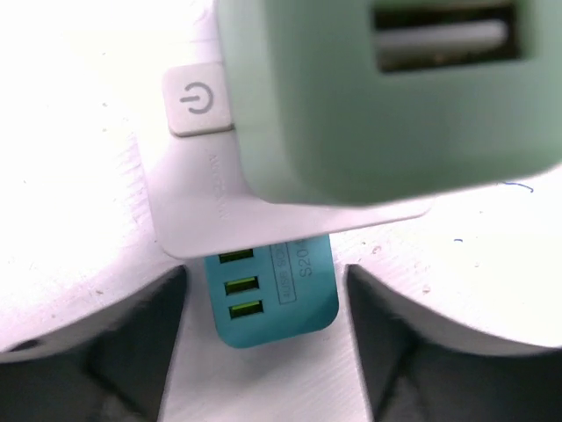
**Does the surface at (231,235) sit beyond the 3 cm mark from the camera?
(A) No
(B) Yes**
B

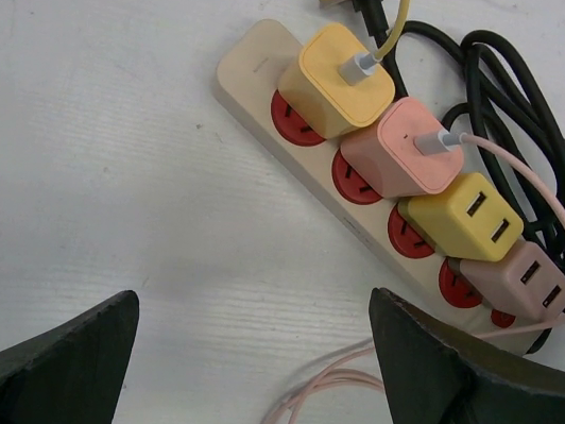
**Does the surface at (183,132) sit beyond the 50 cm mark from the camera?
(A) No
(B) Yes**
A

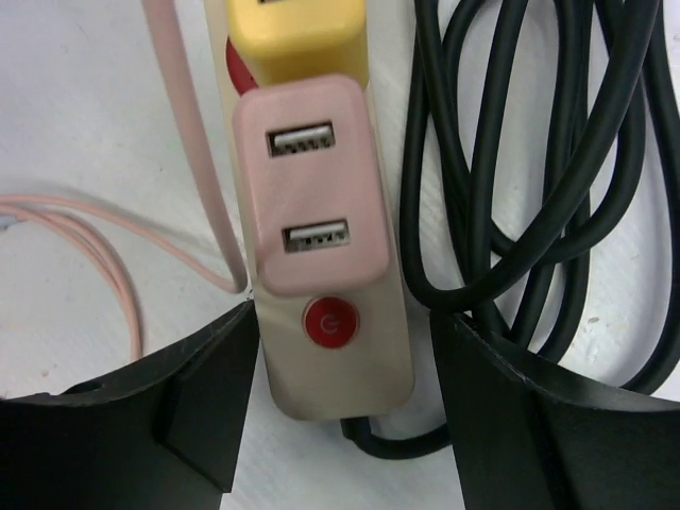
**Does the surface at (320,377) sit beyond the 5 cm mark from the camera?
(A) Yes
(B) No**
A

